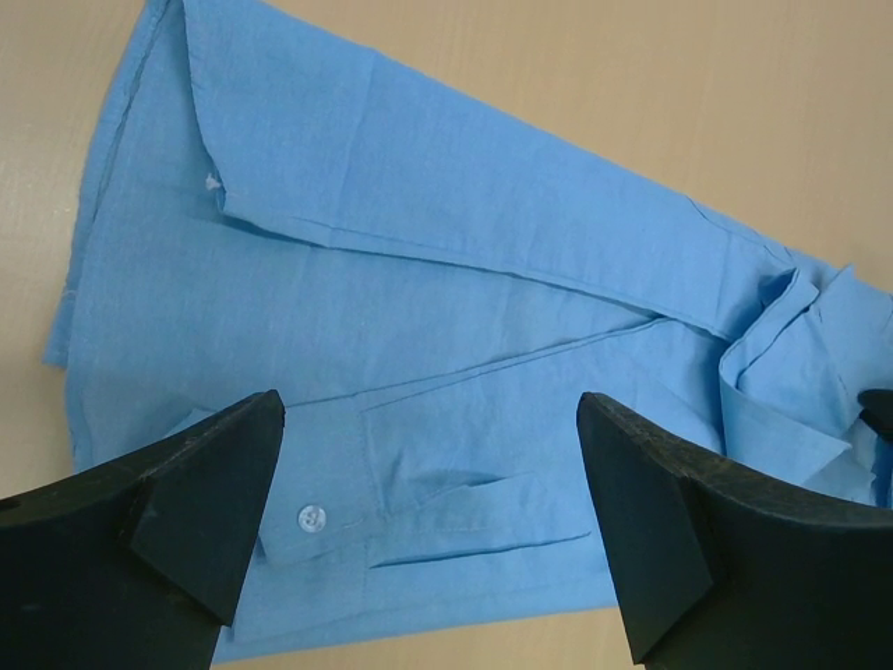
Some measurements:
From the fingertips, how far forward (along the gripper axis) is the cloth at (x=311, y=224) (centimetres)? 10.1 centimetres.
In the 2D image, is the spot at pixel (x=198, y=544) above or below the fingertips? Below.
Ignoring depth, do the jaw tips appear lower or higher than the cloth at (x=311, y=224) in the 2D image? Lower.
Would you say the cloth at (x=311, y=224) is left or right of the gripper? Left.
